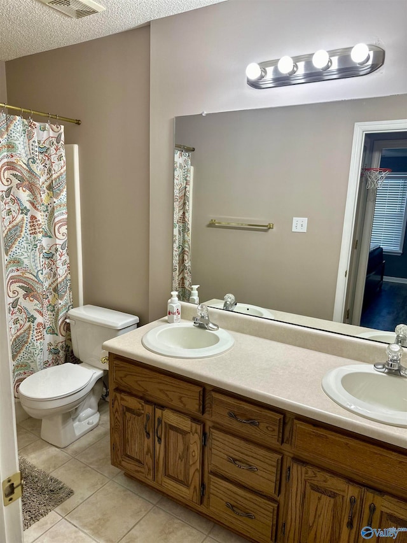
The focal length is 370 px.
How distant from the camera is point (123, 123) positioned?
239 centimetres

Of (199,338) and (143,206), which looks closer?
(199,338)

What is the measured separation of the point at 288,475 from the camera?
1399 mm

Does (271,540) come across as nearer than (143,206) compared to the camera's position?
Yes

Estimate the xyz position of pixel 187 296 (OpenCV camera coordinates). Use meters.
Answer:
(-0.10, 0.15, 2.20)

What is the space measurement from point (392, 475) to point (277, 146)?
4.66 feet

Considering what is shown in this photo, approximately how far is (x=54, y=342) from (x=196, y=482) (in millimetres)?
1535

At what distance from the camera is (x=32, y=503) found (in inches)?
72.9

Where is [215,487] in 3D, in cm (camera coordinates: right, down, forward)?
(5, 93, 160)

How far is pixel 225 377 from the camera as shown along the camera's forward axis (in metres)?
1.49

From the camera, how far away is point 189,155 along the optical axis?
208 cm

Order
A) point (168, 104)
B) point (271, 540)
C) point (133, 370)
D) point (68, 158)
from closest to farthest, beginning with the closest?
point (271, 540) → point (133, 370) → point (168, 104) → point (68, 158)

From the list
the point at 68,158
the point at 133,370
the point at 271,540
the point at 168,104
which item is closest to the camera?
the point at 271,540

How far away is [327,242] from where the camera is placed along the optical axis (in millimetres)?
1743

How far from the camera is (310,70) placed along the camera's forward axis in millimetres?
1660

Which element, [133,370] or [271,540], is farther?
[133,370]

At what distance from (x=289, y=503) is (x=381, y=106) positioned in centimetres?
162

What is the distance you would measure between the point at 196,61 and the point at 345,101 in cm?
83

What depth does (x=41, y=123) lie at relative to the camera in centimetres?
245

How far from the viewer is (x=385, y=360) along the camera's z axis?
5.29 ft

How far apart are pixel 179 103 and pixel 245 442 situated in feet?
5.72

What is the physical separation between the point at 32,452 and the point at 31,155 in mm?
1846

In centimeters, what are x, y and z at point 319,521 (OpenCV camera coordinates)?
(42, 90, 135)
